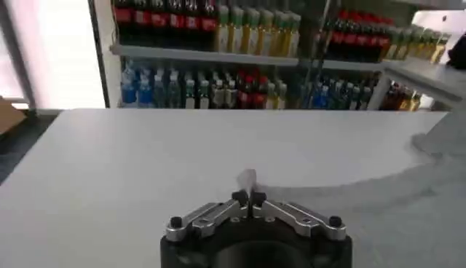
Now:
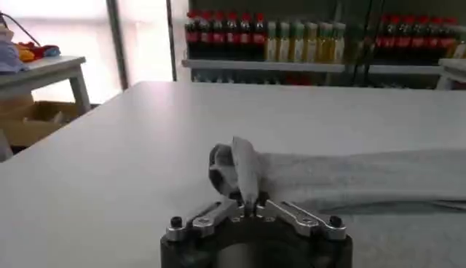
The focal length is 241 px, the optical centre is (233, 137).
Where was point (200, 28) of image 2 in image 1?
[134, 4]
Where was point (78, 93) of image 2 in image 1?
out of view
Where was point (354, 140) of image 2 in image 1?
[426, 233]
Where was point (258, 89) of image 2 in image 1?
[250, 122]
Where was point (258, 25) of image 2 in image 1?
[208, 7]
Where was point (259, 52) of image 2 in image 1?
[209, 41]
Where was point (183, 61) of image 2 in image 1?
[111, 47]
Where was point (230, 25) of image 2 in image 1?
[173, 4]
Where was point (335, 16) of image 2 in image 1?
[284, 2]
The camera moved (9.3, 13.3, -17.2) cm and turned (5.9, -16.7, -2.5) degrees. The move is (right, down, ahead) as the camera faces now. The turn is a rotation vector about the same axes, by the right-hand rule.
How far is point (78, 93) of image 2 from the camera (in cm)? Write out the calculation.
Same point in image 1: out of view, so can't triangulate
Estimated depth ≈ 101.9 cm
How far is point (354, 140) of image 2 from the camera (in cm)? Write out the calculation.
Same point in image 1: (426, 233)
Lens distortion: small
Without the rotation = (426, 233) rotated by (-5.9, 16.7, 2.5) degrees = (595, 322)
Shift in x = 595 − 354 = 241 px
Pixels from centre = 595 − 233 = 362 px
Depth = (focal length × move right − pixels from centre × move ahead) / shift = (241 × 9.3 − 362 × (-17.2)) / 241 = (2241.3 − (-6226.4)) / 241 = 8467.7 / 241 = 35.1 cm
